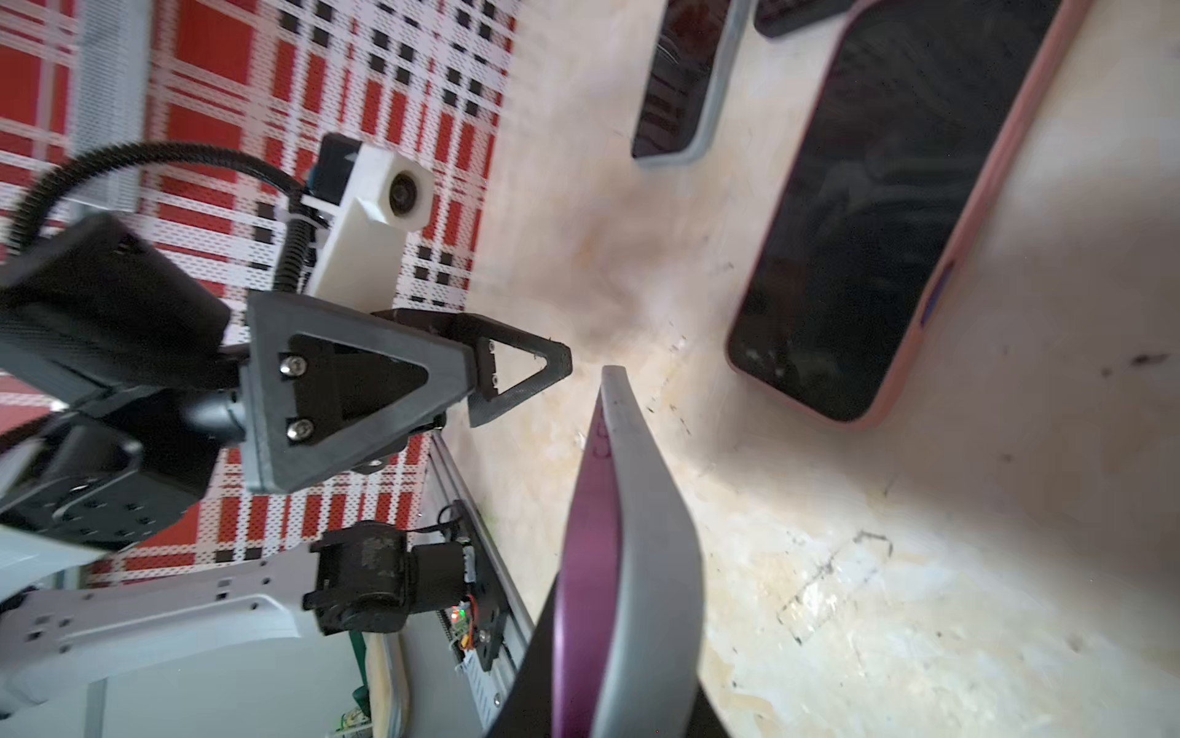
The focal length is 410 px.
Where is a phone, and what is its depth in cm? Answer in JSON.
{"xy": [940, 72], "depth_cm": 13.7}
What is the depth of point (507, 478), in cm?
43.0
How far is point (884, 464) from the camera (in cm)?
14.7
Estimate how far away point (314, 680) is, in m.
0.741
